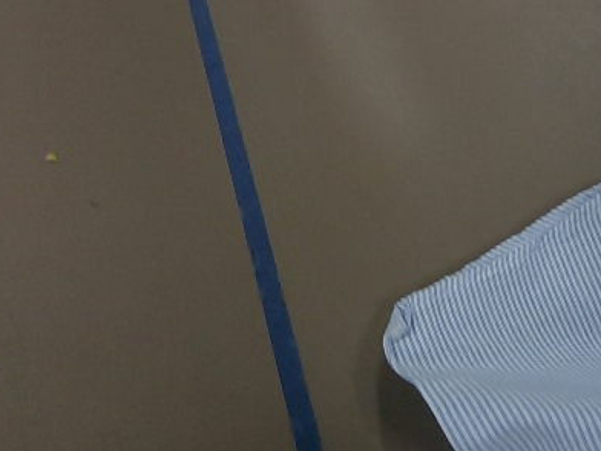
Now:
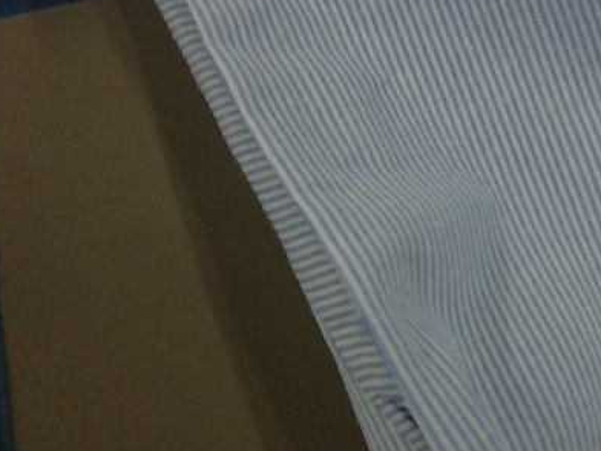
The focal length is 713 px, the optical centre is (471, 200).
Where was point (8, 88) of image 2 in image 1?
out of view
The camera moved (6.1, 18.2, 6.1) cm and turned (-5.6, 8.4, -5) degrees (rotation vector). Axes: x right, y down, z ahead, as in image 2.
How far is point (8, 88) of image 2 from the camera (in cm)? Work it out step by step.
In image 1: out of view, so can't triangulate
Depth by eye ≈ 19.5 cm
